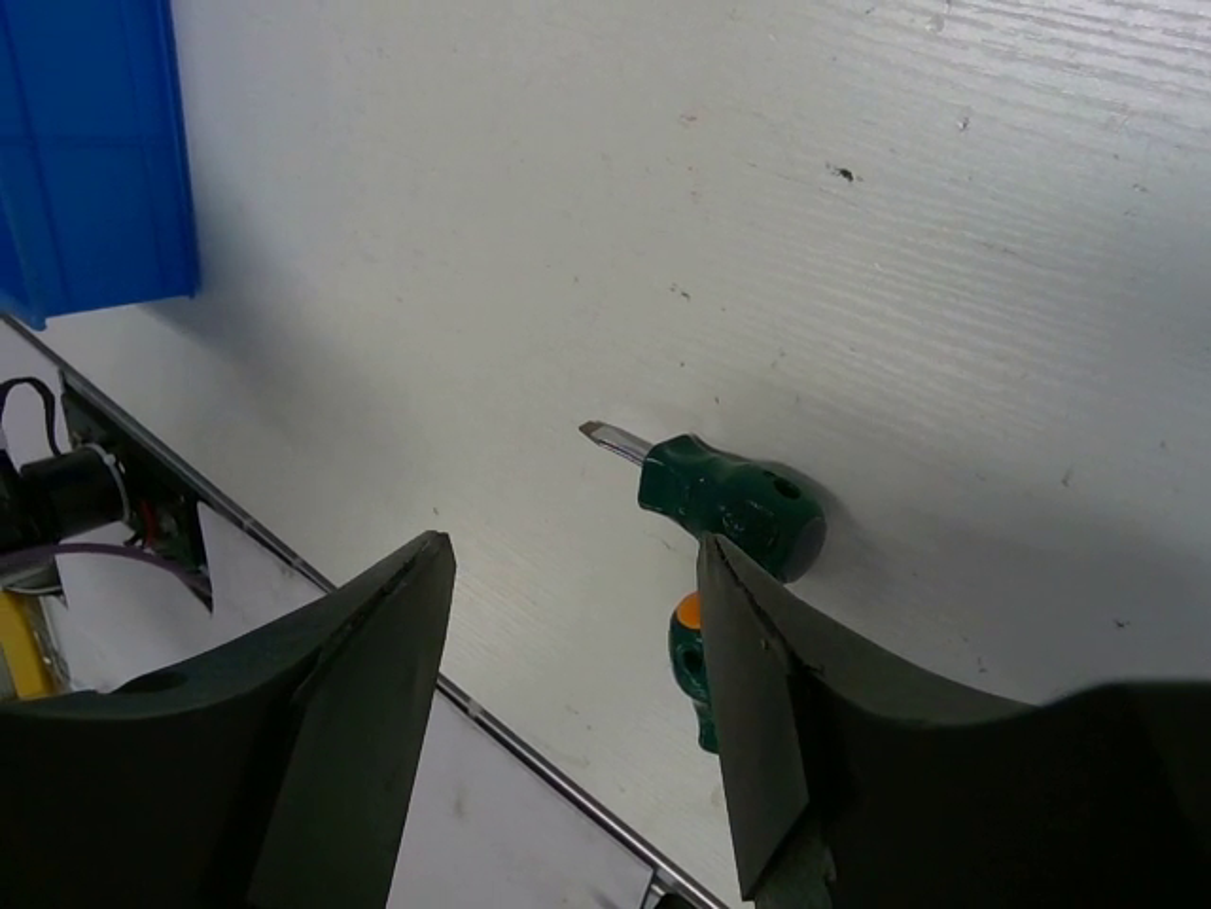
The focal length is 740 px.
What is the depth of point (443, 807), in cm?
44.9
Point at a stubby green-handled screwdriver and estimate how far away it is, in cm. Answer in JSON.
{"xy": [759, 502], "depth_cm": 21.7}
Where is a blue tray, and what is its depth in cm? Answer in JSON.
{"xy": [99, 235], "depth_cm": 37.7}
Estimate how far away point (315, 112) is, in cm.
32.1
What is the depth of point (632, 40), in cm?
22.2
